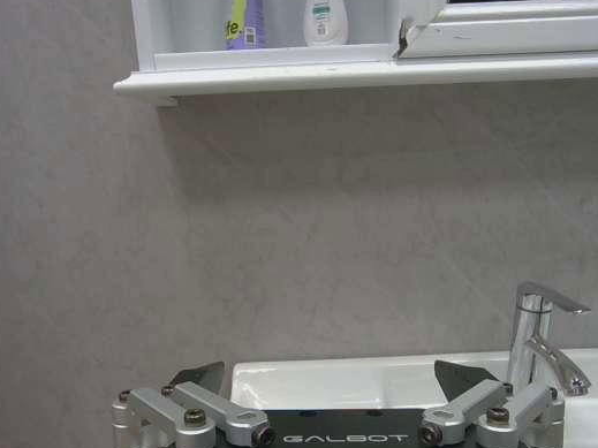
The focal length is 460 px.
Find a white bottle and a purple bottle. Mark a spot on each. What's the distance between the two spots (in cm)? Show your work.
White bottle: pixel (324, 21), depth ≈ 47.5 cm
Purple bottle: pixel (244, 24), depth ≈ 48.9 cm
Difference across the image ≈ 8.6 cm
Depth difference = 48.9 - 47.5 = 1.4 cm
Total distance = √(difference across the image² + depth difference²) = √(8.6² + 1.4²) = 8.7 cm
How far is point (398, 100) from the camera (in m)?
0.570
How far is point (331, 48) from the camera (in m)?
0.468
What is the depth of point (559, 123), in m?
0.575
